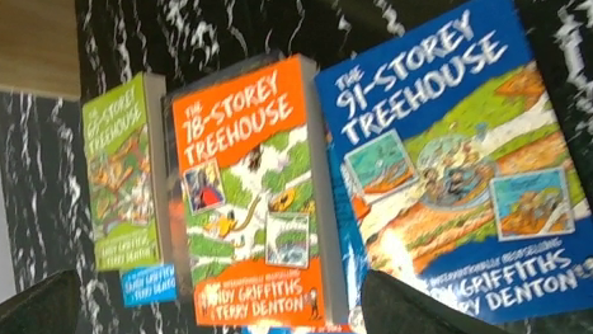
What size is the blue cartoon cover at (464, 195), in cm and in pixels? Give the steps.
Actual size ~ 19.5 cm
Endpoints: (405, 34), (510, 320)
Size in the image = sqrt((510 - 405)**2 + (320 - 34)**2) = 305 px
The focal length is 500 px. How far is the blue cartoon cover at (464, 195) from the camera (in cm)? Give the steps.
Depth = focal length * actual size / size in the image = 500 * 19.5 / 305 = 32.0 cm
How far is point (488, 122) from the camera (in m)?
0.304
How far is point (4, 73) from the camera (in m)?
0.573
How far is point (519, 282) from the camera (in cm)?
29.7
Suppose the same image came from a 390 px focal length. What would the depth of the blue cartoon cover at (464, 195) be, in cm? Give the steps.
Depth = focal length * actual size / size in the image = 390 * 19.5 / 305 = 24.9 cm
